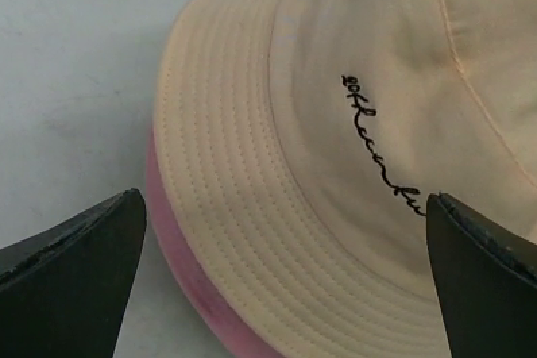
Moving sideways, through which edge could the tan hat leave the frame only after the longer trip: right or left? left
Is there more horizontal room between the tan hat and the left edge of the photo than between it and the right edge? yes
